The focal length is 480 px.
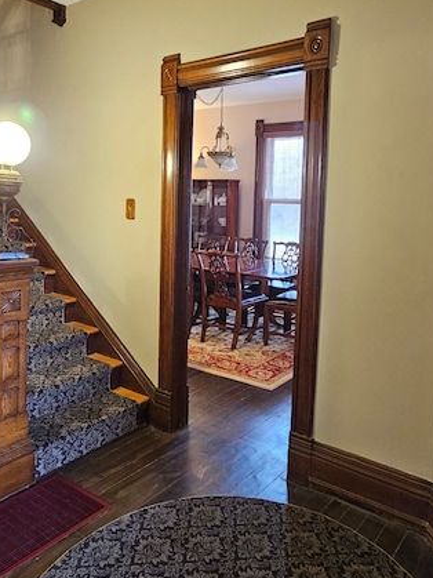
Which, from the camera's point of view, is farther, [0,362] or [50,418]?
[50,418]

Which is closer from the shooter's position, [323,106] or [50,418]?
[323,106]

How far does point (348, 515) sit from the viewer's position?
248 cm

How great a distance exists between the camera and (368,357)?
2.41 metres

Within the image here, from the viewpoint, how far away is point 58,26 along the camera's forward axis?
3543mm

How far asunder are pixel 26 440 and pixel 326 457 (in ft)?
5.13

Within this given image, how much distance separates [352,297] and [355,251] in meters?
0.23

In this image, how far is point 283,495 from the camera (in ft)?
8.60

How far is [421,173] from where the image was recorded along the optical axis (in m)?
2.15

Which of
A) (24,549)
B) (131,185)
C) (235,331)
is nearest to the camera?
(24,549)

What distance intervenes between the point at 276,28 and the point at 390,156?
0.95 m

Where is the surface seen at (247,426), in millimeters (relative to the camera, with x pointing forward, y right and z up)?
(3369, 205, -902)

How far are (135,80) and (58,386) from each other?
6.74 feet

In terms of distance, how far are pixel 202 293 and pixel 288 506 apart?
9.68ft

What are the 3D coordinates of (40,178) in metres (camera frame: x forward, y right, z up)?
(3.85, -1.44, 0.92)

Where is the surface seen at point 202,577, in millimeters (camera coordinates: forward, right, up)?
(2040, -60, -1124)

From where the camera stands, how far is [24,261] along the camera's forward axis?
2.37 metres

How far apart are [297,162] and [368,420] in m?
4.88

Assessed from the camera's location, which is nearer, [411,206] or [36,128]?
[411,206]

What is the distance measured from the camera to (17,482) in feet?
8.41

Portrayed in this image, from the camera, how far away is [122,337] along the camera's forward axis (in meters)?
3.48

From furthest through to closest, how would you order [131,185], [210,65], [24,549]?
[131,185] → [210,65] → [24,549]

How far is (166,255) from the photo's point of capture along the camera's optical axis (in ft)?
10.1
